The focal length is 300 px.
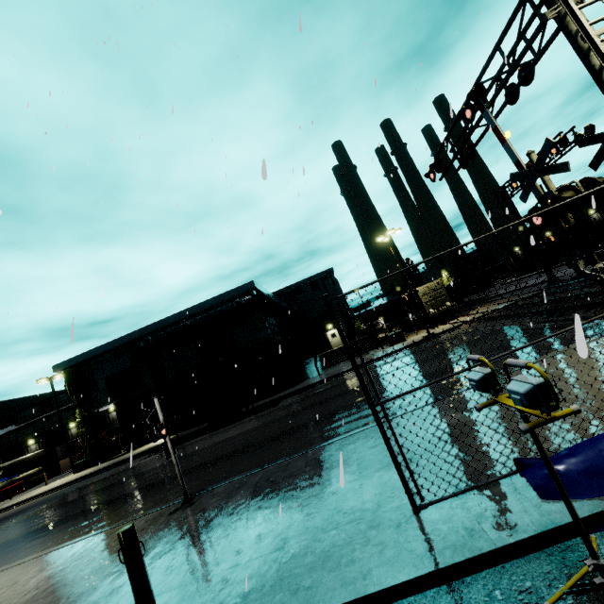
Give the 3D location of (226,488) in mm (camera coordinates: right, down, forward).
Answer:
(-1967, 4827, 7820)

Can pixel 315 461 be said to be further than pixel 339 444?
No

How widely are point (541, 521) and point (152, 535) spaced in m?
7.43

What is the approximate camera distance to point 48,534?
38.2 ft

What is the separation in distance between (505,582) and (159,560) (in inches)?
221

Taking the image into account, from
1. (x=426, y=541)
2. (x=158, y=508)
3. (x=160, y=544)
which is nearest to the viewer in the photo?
(x=426, y=541)

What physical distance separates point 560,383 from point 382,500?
438cm

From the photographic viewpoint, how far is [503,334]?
1417cm

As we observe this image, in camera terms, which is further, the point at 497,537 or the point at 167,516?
the point at 167,516

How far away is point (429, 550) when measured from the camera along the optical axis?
3.25m

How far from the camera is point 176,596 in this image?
4219 millimetres

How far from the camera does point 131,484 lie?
1468 cm

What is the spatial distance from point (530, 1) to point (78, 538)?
18.8 meters

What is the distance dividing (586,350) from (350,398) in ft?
44.5

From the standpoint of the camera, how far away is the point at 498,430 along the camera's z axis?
514cm

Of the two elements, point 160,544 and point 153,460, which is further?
point 153,460

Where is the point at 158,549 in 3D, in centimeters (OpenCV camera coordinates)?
(-282, 485, 591)

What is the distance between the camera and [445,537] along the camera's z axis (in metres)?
3.34

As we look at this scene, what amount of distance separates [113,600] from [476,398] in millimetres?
7736

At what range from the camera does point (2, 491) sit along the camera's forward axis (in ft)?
108

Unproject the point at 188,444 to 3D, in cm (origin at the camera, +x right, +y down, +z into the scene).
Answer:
(-773, 965, 2052)

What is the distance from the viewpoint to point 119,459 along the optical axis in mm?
26406

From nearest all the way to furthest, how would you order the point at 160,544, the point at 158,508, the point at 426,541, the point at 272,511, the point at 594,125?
1. the point at 426,541
2. the point at 272,511
3. the point at 160,544
4. the point at 158,508
5. the point at 594,125
